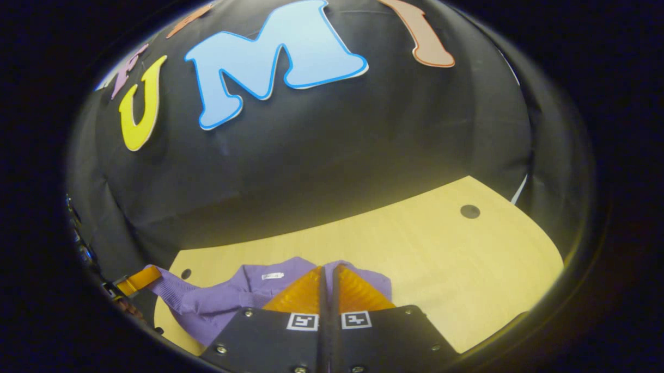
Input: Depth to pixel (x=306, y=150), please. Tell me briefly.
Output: About 334 millimetres.
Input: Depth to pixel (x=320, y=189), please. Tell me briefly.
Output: About 387 millimetres.
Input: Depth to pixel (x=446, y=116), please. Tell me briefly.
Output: About 332 millimetres.
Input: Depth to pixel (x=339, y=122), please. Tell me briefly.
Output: About 311 millimetres.
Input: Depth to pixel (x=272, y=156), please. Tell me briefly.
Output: About 331 millimetres.
